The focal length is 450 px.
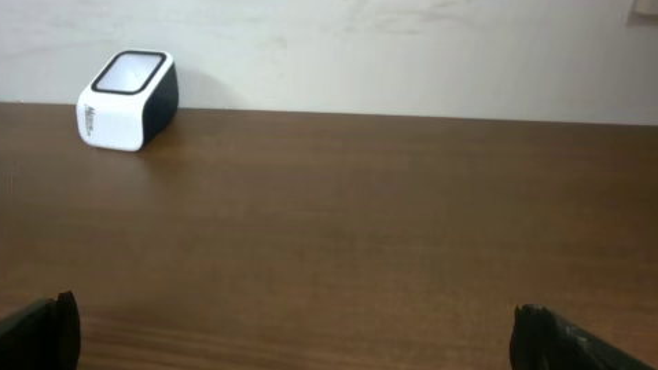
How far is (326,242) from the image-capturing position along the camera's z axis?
1.276ft

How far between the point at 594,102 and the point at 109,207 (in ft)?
1.997

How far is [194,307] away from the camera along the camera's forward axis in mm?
317

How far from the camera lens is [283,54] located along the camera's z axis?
1.930 feet

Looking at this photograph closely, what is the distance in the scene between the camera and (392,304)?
0.334m

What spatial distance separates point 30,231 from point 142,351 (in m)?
0.188

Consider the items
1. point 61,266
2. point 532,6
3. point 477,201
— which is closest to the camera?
point 61,266

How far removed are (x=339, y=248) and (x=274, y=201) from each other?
9.2 cm

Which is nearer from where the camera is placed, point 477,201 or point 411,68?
point 477,201

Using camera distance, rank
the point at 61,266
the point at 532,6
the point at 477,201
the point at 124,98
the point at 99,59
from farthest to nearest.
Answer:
the point at 99,59
the point at 532,6
the point at 124,98
the point at 477,201
the point at 61,266

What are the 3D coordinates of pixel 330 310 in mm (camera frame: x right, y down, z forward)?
(0, 89, 324)

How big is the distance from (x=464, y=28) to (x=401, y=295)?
0.376 m

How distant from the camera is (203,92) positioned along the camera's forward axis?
24.44 inches

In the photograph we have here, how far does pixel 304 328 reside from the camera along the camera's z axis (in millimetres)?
309

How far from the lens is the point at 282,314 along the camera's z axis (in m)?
0.318

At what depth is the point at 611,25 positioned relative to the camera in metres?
0.562

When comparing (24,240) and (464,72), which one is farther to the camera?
(464,72)

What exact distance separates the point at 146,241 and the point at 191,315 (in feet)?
0.324

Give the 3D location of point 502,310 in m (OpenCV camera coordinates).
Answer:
(0.122, 0.089, 0.336)

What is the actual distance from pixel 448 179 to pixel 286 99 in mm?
257

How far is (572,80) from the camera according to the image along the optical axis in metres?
0.600

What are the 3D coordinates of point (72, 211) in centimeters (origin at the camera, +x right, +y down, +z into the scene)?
(-24.8, 2.6, 40.7)

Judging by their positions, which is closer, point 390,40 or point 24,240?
point 24,240
